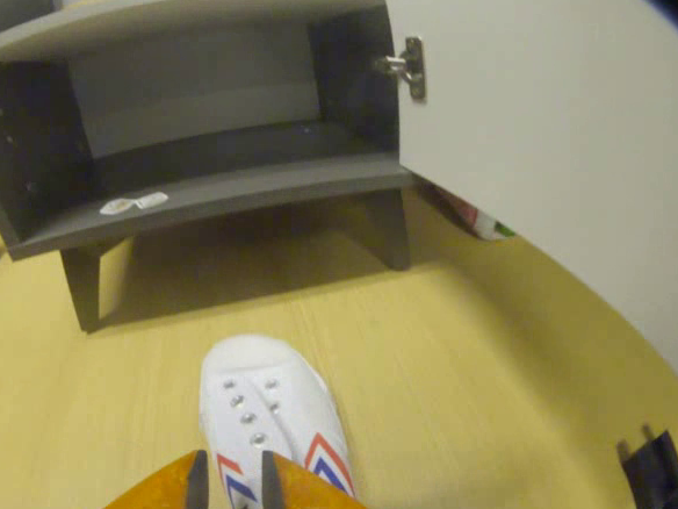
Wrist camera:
### What is the distance between the camera and the spot at pixel column 120, row 368? Reply in plain English.
About 0.294 m from the camera.

### Using depth, how far is the spot at pixel column 285, row 288 from the spot at pixel column 41, row 73? Reply in plain English.
Somewhere around 0.423 m.

### the depth at the spot at pixel column 41, row 73? Reply in plain English.
0.299 m.

### how far away is the spot at pixel column 259, row 183 from the camera in this shot
Reply in plain English.
0.330 m from the camera.

### Where along the depth axis is the spot at pixel column 542, row 166, counting from the camera? Reply in plain English.
0.197 m.

### i need the depth for the spot at pixel column 285, row 288
Reply in plain English.
0.408 m or so.

